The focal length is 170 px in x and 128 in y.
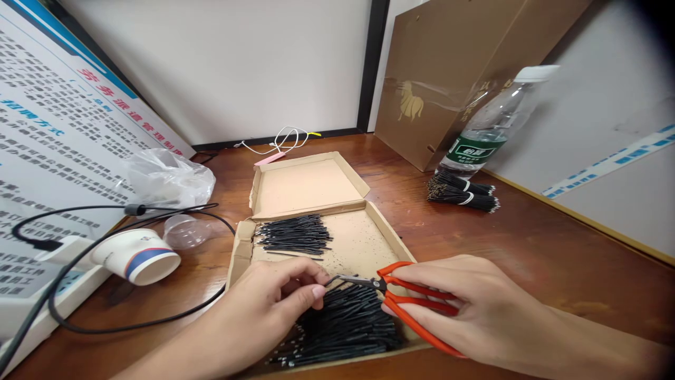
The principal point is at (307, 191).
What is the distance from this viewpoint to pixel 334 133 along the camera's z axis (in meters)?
0.61

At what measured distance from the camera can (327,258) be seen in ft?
0.79

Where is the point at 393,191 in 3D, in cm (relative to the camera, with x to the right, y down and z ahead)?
(17.5, -0.1, 34.7)

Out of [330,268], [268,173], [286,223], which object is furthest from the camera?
[268,173]

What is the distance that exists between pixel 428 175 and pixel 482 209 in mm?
132

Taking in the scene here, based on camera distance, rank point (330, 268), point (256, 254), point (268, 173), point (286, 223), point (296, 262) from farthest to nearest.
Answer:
point (268, 173) → point (286, 223) → point (256, 254) → point (330, 268) → point (296, 262)

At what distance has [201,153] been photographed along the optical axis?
61.2 centimetres

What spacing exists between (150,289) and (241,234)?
0.506 feet

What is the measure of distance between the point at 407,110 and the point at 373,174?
0.723 feet

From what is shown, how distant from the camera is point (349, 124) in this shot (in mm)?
604

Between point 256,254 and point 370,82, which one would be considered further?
point 370,82

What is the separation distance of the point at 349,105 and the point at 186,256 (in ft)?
2.17

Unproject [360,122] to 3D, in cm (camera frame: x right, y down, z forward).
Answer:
(18.3, -32.3, 58.9)

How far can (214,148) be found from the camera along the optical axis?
630 mm

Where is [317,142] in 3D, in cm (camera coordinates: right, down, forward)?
(3.4, -23.1, 58.9)

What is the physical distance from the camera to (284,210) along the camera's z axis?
30.3cm

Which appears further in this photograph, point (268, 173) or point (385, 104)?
point (385, 104)

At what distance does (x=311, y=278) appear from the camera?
0.577ft

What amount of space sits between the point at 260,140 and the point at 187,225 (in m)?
0.45

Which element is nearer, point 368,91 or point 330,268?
point 330,268

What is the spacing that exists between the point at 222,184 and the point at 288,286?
1.190 feet

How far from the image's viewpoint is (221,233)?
30.6 cm

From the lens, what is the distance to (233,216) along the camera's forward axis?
13.20 inches
